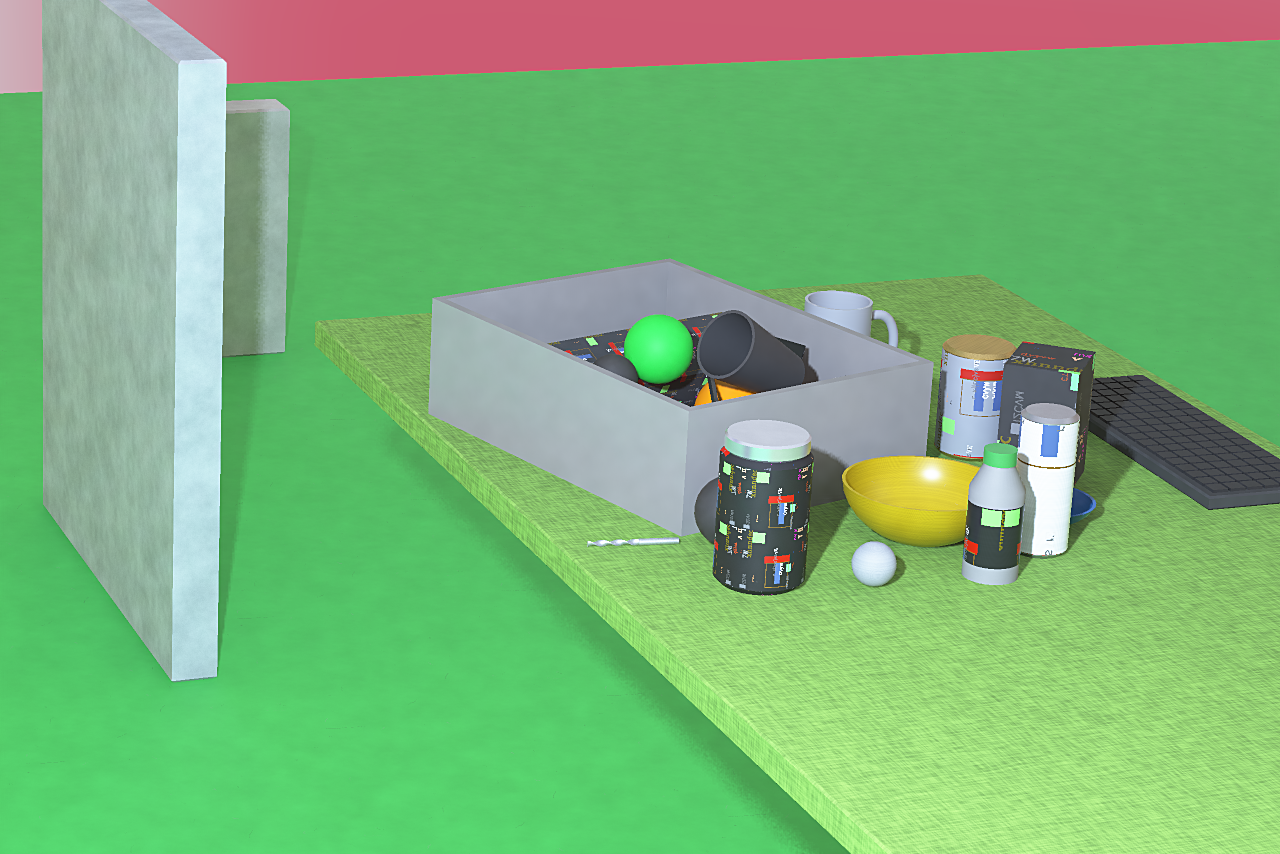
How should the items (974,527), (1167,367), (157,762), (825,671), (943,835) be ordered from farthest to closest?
(1167,367) → (157,762) → (974,527) → (825,671) → (943,835)

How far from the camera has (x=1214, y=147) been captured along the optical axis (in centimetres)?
768.5

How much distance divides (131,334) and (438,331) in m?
1.267

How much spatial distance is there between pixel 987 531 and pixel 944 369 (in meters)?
0.356

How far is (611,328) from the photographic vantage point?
356.1 cm

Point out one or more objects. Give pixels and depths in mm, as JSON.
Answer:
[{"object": "jar", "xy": [763, 507], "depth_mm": 3000}, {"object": "keyboard", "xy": [1182, 444], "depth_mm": 3435}]

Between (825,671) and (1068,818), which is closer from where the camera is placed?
(1068,818)

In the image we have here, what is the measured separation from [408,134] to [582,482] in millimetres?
4217

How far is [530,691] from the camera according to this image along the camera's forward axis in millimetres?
4583

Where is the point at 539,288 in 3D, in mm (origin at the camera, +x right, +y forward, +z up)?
(-101, 3486, 139)

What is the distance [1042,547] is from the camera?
314.8 cm

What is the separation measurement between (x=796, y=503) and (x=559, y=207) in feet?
12.933

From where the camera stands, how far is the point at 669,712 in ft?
14.901

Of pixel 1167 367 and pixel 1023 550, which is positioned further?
pixel 1167 367

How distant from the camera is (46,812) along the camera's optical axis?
415.6cm

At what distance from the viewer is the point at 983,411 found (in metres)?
3.384

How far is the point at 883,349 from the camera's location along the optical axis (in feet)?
10.966

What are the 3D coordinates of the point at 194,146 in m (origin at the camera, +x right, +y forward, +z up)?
(-0.553, 4.322, 0.349)
